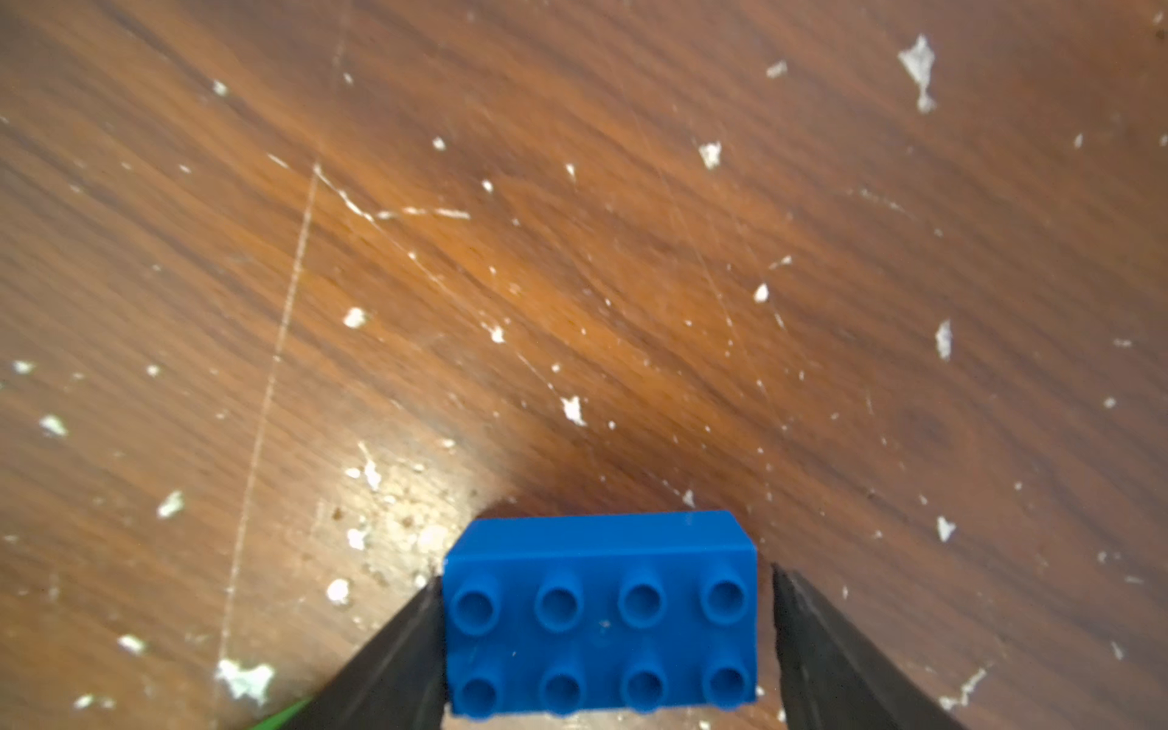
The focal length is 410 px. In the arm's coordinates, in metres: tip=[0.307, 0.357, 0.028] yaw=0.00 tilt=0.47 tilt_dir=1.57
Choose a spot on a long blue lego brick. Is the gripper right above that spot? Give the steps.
Long blue lego brick: pixel (602, 612)
Going straight down, the gripper lands at: (605, 602)
Error right in the image ≈ -0.001 m
Error up in the image ≈ 0.006 m (as if seen from straight overhead; perspective puts the point's pixel below the landing spot)
Image right, in the arm's axes = (cos(yaw), sin(yaw)) = (cos(0.00), sin(0.00)) = (1.000, 0.000)
Image up, in the arm's axes = (-sin(yaw), cos(yaw)) = (0.000, 1.000)
Move = error right · image right + error up · image up = -0.001 · (1.000, 0.000) + 0.006 · (0.000, 1.000) = (-0.001, 0.006) m
Target = tip + move = (0.307, 0.357) + (-0.001, 0.006) = (0.306, 0.363) m
Distance to move = √((-0.001)² + 0.006²) = 0.006 m
Lined up (within 0.02 m)? 0.006 < 0.02, so yes
